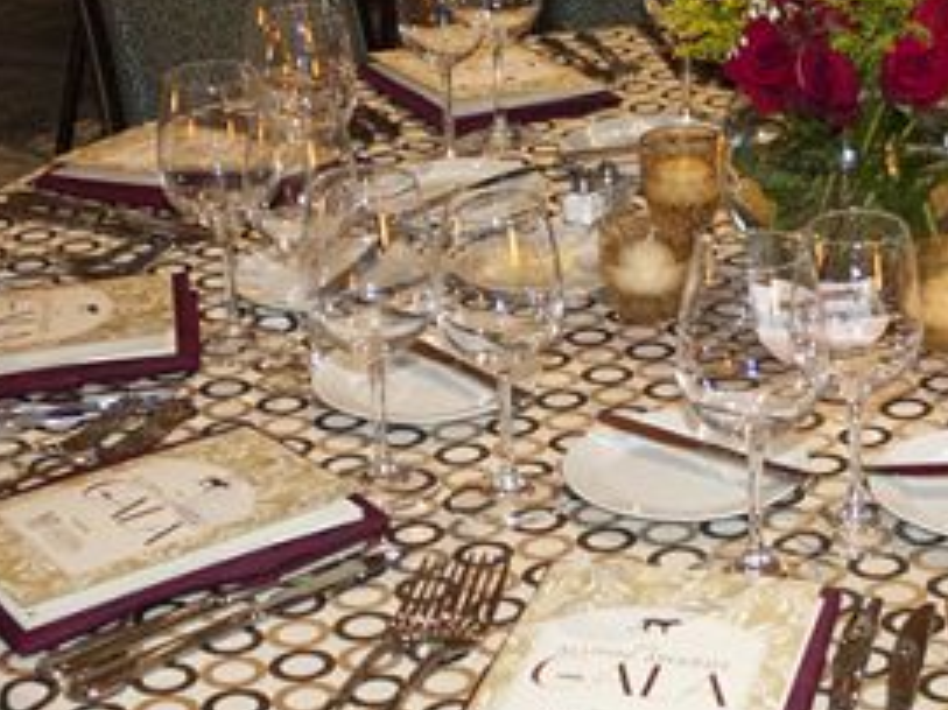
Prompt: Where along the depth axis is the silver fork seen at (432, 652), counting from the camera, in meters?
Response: 1.44

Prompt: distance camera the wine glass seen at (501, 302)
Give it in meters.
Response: 1.54

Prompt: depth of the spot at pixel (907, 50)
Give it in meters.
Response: 1.64

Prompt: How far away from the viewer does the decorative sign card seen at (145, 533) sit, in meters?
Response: 1.52

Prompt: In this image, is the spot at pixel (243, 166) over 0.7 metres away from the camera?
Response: Yes.

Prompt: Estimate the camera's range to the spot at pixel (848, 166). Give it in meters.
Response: 1.70

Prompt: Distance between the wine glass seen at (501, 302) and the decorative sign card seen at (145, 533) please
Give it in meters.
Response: 0.22

